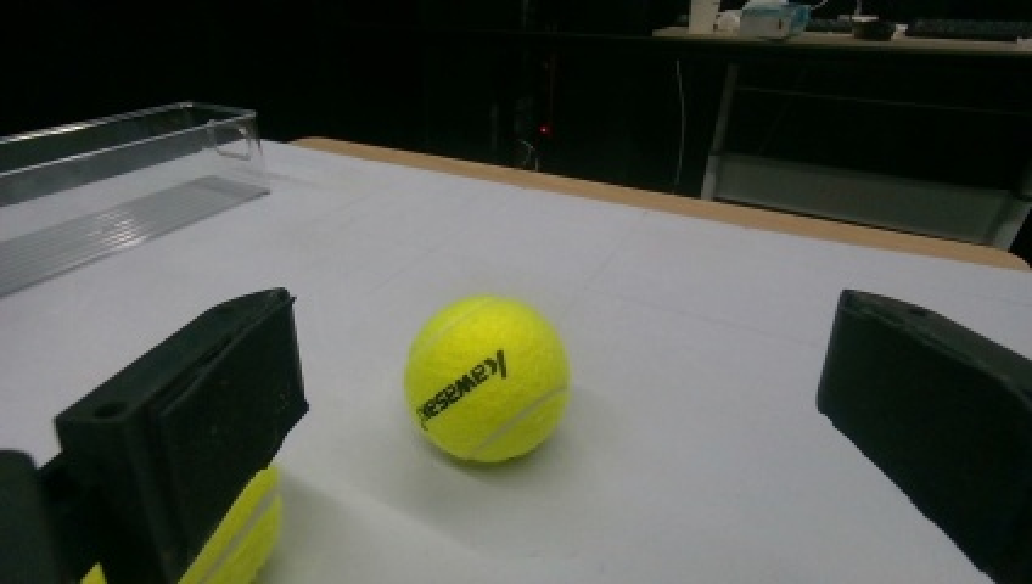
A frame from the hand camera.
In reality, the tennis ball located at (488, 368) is 6.1 centimetres wide.
